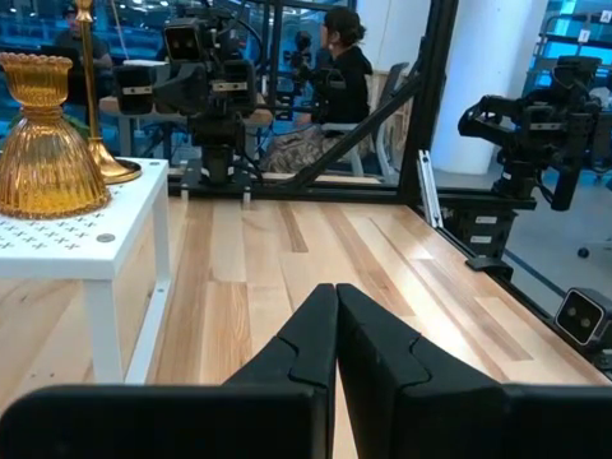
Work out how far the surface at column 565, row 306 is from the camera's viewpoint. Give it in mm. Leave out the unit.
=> 407
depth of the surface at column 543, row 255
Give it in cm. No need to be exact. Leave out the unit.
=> 237
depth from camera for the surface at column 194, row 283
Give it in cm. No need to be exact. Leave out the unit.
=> 42
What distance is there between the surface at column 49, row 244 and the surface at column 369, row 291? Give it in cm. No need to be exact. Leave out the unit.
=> 31
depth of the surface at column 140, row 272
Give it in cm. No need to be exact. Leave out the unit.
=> 43
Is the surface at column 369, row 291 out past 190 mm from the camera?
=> yes
